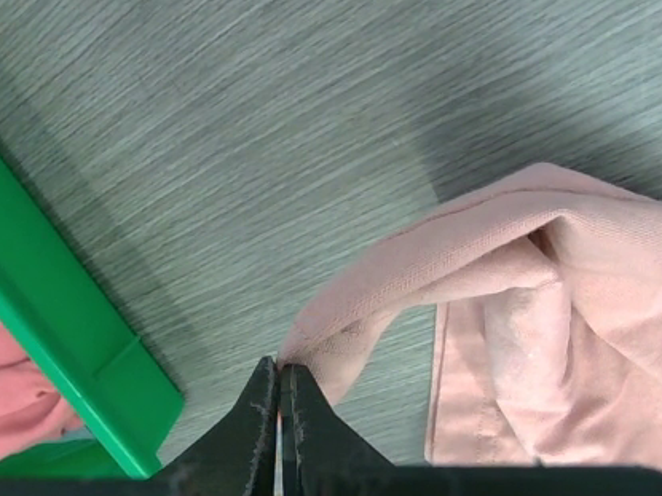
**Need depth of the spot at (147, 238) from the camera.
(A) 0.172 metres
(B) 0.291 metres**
(B)

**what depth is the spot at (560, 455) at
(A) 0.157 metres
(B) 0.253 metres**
(B)

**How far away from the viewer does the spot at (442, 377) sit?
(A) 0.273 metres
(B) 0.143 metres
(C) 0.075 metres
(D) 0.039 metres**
(A)

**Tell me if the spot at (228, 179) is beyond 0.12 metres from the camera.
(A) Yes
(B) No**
(A)

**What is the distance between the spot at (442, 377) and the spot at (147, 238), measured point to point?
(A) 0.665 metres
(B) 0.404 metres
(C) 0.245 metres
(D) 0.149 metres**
(D)

